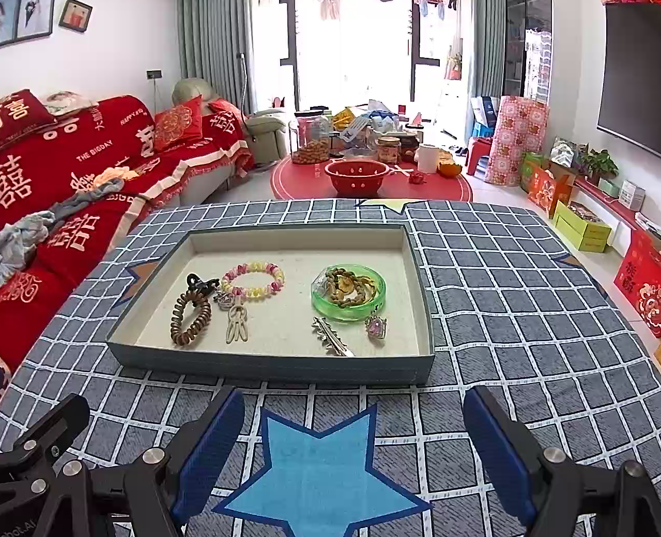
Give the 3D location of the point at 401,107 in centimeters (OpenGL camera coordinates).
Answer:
(38.7, 93.2, -162.8)

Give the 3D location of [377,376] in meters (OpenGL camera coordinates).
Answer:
(0.034, -0.079, -0.223)

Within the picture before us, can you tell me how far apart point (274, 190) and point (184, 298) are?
0.73 m

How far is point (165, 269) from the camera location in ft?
1.15

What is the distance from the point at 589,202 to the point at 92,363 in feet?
7.83

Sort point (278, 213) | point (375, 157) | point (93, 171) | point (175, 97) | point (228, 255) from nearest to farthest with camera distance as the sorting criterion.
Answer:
1. point (228, 255)
2. point (278, 213)
3. point (375, 157)
4. point (93, 171)
5. point (175, 97)

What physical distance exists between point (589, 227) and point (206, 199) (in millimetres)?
2513

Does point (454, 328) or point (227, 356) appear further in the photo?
point (454, 328)

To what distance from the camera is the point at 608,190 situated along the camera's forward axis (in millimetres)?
1458

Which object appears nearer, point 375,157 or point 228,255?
point 228,255

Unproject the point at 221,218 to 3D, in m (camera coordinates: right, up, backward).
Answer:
(-0.188, 0.089, -0.526)

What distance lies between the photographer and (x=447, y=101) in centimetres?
382.7

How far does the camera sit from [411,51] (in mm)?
3783

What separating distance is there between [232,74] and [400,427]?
3.56 meters

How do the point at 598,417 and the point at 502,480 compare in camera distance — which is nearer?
the point at 502,480

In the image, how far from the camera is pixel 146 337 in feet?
0.94

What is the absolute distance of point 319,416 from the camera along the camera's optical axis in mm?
213

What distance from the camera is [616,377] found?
200 millimetres

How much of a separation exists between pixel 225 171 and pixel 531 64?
106.14 inches

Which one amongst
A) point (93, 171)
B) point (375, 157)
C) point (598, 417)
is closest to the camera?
point (598, 417)

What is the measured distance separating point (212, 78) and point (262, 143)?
4.384 ft

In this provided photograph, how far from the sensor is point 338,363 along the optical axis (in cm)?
21.7

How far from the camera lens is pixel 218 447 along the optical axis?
7.6 centimetres
